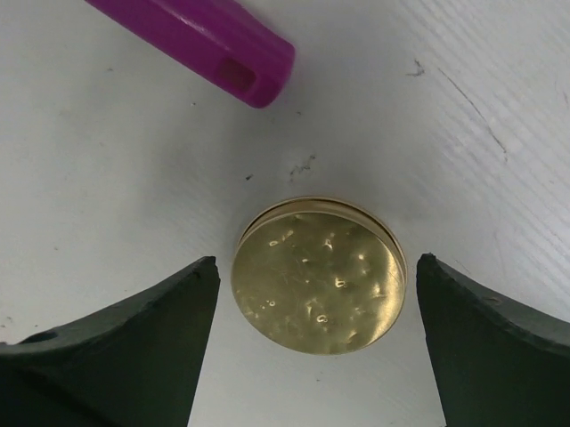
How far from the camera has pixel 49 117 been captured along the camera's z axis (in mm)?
187

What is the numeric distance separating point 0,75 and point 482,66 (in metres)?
0.205

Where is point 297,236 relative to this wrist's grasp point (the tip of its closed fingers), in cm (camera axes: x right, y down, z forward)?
(-0.7, -0.9, 2.2)

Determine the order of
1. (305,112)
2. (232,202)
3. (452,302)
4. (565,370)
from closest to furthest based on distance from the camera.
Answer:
(565,370)
(452,302)
(305,112)
(232,202)

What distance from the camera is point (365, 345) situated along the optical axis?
189 millimetres

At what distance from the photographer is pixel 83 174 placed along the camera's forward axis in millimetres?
196

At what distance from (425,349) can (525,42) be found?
0.505 feet

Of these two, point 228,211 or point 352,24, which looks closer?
point 352,24

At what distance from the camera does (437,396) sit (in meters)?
0.215

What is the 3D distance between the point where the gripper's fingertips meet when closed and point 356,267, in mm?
30

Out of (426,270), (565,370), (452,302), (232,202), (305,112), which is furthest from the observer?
(232,202)

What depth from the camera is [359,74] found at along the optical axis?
150 mm

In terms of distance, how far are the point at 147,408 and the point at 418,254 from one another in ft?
0.431

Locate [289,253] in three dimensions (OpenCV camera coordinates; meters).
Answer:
(0.003, 0.018, 0.175)

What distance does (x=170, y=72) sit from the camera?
0.166m

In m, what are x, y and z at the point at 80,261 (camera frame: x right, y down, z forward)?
(-0.112, 0.026, 0.221)

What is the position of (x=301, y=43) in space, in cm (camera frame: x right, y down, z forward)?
(0.7, -6.6, 15.0)

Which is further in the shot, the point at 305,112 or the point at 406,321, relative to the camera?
the point at 406,321

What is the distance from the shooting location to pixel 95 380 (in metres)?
0.071

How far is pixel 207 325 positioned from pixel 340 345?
0.274 ft

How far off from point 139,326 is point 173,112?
11.2 centimetres

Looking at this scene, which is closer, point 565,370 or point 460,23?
point 565,370

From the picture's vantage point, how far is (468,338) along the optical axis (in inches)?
3.66

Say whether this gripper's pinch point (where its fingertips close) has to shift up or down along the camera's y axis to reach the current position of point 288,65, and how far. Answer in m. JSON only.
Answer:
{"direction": "up", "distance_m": 0.073}

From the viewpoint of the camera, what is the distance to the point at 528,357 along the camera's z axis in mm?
66

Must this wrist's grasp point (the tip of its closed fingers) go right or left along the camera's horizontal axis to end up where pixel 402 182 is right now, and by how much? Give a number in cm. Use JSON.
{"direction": "right", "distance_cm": 3.9}
